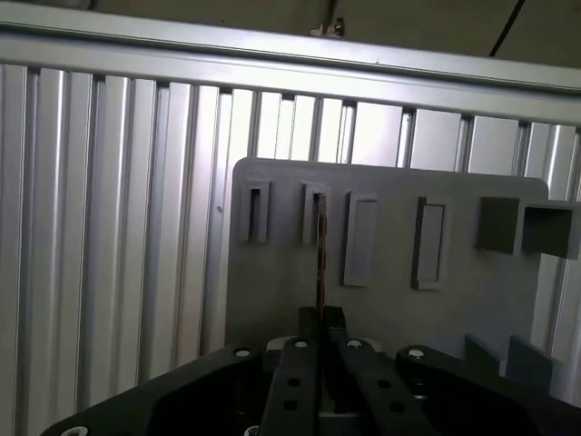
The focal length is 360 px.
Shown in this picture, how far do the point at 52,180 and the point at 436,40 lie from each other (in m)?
1.063

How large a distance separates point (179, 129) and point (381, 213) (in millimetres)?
139

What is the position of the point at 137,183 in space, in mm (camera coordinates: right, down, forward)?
(-99, -25, 230)

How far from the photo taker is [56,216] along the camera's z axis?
0.753 feet

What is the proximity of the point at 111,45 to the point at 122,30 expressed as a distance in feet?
0.043

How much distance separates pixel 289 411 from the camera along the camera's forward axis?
8.1 centimetres

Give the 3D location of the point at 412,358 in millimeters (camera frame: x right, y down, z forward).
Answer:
(38, 43, 112)

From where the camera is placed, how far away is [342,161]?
232 millimetres

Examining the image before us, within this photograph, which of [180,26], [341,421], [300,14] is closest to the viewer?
[341,421]

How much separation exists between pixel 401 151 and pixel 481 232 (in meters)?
0.073

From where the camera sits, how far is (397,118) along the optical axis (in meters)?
0.232

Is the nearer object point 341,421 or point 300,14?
point 341,421

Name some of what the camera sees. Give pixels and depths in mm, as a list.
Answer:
- grey tray (454, 310): 236 mm

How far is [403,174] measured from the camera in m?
0.227

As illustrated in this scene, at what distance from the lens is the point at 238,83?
226 millimetres

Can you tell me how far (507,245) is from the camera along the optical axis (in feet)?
0.662

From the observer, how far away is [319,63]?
0.230 meters

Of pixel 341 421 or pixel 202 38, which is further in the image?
pixel 202 38
